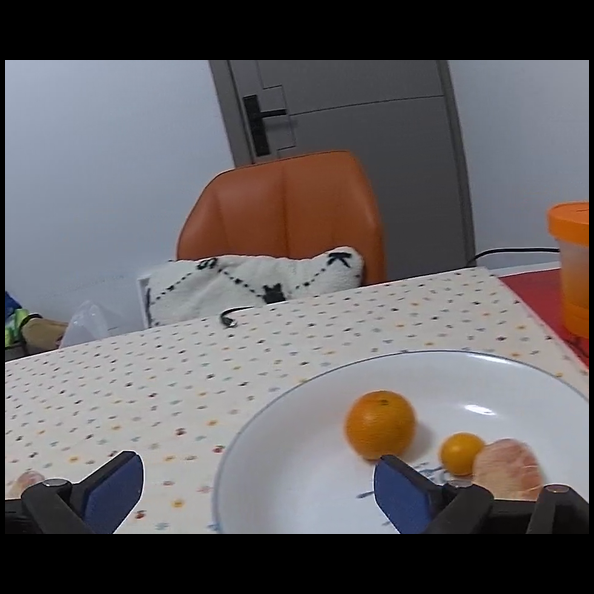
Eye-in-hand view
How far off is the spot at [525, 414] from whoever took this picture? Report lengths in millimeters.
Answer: 234
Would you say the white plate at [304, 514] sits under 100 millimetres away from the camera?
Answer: no
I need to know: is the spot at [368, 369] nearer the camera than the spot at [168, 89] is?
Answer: yes
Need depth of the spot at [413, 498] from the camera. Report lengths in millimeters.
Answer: 99
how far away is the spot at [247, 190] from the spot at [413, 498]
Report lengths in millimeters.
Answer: 948
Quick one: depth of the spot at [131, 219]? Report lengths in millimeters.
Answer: 1681
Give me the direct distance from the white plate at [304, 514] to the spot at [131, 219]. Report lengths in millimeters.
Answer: 1656
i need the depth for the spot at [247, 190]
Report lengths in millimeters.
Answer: 992
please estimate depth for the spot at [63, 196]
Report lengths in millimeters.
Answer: 1633
